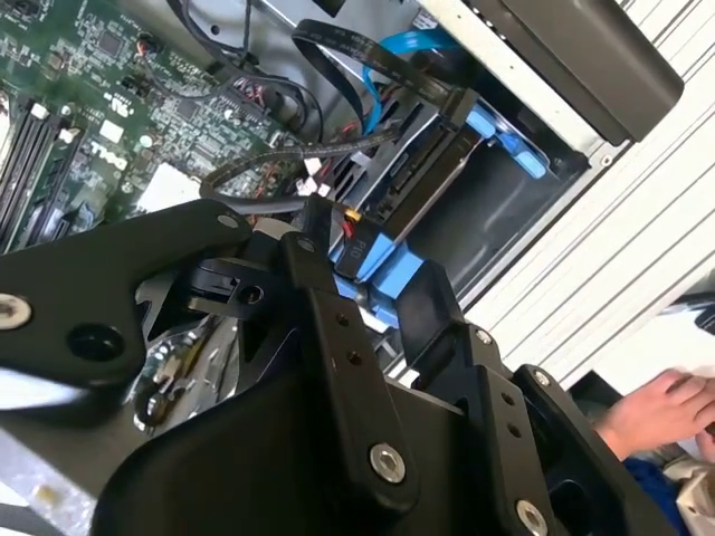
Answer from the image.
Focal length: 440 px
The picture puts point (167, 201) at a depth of 0.336 m.
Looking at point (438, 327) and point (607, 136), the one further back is point (607, 136).
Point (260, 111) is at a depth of 0.313 m.
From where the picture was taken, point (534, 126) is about 0.194 m away.
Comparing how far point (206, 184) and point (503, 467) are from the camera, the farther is point (206, 184).
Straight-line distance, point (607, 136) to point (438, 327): 0.125 m.
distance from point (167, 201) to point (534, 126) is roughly 0.264 m
